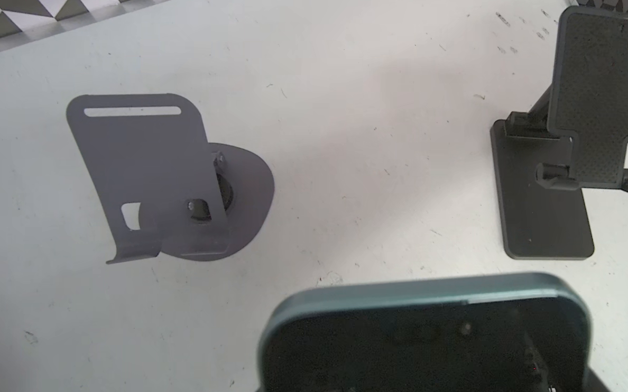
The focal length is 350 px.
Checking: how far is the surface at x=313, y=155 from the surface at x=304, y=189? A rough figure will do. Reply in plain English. 28 mm or so.
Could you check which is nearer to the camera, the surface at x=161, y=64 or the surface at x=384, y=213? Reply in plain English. The surface at x=384, y=213 is the nearer one.
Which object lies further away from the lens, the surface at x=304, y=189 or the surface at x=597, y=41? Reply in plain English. The surface at x=304, y=189 is further away.
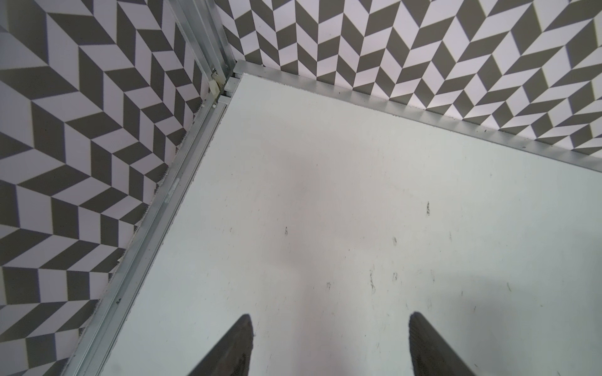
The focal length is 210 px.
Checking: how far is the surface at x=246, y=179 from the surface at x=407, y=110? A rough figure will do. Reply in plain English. 233 mm or so.
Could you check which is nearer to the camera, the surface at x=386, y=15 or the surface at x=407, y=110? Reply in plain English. The surface at x=386, y=15 is the nearer one.
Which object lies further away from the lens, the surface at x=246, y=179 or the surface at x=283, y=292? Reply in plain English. The surface at x=246, y=179 is further away.
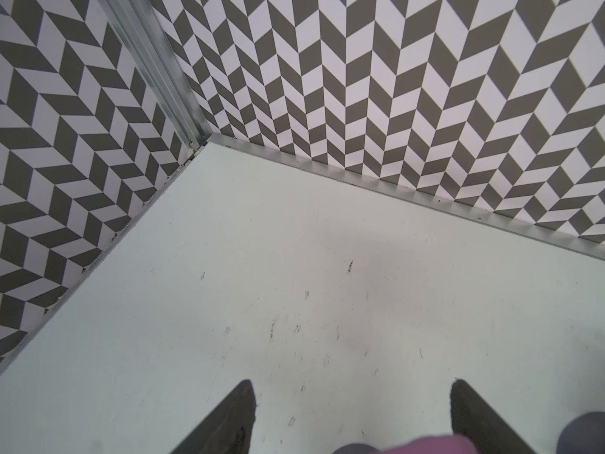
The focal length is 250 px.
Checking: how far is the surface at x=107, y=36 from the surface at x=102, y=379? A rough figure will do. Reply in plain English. 326 mm or so.
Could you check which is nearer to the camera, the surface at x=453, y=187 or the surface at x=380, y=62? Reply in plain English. The surface at x=380, y=62 is the nearer one.
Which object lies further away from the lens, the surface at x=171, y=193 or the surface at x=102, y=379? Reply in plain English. The surface at x=171, y=193 is further away.
